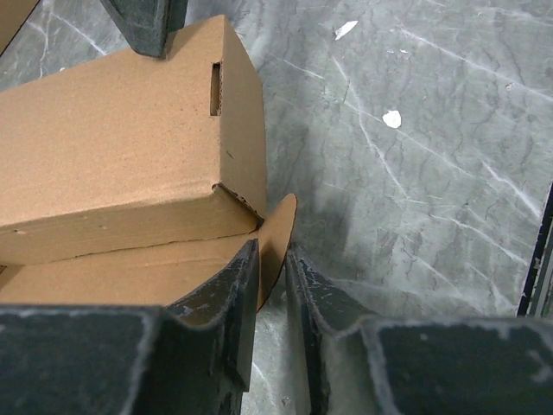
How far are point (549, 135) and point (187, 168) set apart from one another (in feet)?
0.512

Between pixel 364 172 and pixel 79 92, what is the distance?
150 mm

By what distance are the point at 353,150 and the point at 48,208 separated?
14.5 cm

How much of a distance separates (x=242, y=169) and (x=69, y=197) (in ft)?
0.251

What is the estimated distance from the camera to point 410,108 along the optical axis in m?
0.171

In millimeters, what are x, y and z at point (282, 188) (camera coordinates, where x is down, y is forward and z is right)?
(-11, 178, 4)

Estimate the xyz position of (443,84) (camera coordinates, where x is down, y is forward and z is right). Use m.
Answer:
(-0.064, 0.170, 0.085)

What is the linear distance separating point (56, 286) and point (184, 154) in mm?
121

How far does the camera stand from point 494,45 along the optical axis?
6.65 inches

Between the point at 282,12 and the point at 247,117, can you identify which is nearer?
the point at 247,117

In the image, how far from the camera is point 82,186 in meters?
0.146

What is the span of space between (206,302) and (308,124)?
130mm

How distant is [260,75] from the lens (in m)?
0.210

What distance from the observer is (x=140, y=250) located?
0.590 ft

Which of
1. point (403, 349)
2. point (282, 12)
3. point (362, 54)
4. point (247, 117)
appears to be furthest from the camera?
point (282, 12)

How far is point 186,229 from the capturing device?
0.159m

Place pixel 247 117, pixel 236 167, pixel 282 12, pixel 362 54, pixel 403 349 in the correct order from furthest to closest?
pixel 282 12
pixel 362 54
pixel 247 117
pixel 236 167
pixel 403 349

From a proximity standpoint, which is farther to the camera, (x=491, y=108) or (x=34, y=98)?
(x=34, y=98)

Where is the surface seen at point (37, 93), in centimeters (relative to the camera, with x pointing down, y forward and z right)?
(-6.3, 18.2, -13.0)

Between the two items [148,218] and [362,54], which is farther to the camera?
[362,54]

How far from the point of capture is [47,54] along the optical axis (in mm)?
297

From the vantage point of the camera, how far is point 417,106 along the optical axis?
0.170 metres

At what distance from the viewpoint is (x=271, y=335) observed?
153 mm
